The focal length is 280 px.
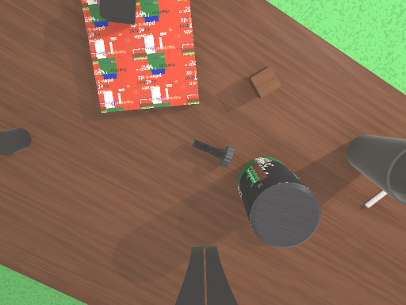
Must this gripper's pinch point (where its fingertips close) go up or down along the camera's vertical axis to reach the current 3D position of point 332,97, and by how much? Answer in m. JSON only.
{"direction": "up", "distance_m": 0.112}

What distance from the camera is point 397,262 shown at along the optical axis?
425mm

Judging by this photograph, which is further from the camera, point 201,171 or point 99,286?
point 99,286

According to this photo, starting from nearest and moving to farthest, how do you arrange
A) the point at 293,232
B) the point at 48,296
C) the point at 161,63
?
the point at 293,232 < the point at 161,63 < the point at 48,296

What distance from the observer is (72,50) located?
0.348m

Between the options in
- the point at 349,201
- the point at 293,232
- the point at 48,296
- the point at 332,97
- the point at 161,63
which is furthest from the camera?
the point at 48,296

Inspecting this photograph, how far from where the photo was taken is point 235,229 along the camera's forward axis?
1.343ft

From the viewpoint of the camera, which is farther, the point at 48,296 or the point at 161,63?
the point at 48,296

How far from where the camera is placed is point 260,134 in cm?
37.6

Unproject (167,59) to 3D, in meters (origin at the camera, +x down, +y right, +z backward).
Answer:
(-0.111, -0.042, -0.334)

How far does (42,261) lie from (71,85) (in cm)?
26.9

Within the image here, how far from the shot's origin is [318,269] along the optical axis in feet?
1.402

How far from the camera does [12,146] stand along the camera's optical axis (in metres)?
0.345

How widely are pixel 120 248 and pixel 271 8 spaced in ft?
1.270

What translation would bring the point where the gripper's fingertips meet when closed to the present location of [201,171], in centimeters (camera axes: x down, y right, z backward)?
(-1.4, -0.3, -27.1)

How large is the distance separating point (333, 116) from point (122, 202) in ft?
1.026

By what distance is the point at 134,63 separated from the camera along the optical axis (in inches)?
13.19

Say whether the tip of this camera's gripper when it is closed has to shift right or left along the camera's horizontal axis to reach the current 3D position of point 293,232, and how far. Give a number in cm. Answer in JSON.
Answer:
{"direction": "right", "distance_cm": 9.4}

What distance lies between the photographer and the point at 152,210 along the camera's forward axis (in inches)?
15.78

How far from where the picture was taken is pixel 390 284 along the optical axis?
435 millimetres

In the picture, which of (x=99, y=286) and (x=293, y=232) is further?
(x=99, y=286)

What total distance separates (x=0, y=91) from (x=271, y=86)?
1.128 feet

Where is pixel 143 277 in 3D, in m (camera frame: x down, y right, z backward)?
(0.192, -0.092, -0.428)

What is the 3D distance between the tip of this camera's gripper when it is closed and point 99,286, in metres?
0.392

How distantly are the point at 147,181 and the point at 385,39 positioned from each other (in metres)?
1.046

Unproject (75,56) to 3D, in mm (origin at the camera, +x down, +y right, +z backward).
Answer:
(-120, -160, -350)

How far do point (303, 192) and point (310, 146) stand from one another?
12.2 cm
